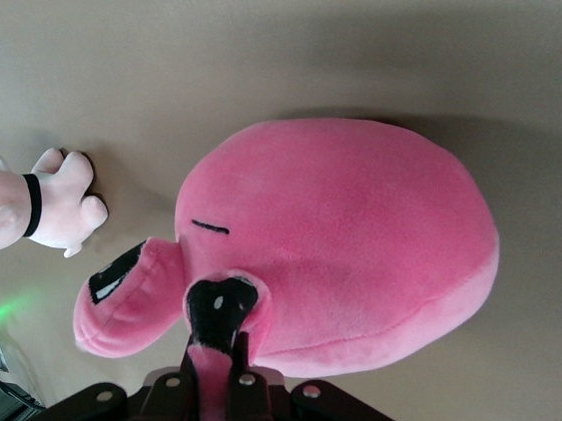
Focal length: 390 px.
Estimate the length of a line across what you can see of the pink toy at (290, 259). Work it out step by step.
Actual size ≈ 21.1 cm
Edge pixels: (100, 355), (466, 172)
Apparent size = sqrt((466 - 100)^2 + (355 - 172)^2) = 409 px
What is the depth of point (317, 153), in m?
0.21
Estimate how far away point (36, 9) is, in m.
0.41
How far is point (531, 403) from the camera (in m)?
0.29
